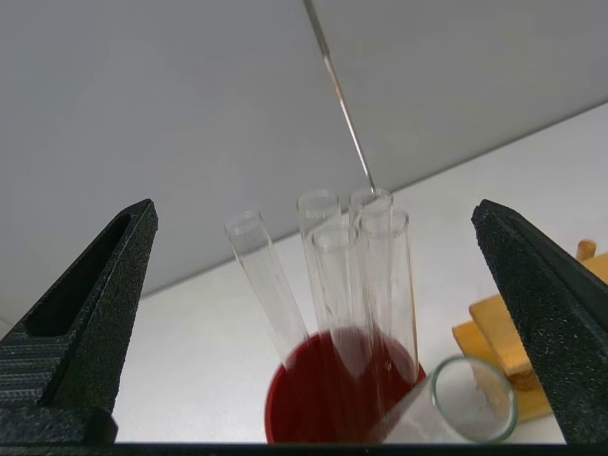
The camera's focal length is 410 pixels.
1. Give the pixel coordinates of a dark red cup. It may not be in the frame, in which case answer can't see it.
(x=318, y=392)
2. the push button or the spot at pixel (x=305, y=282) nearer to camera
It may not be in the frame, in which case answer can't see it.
can't see it
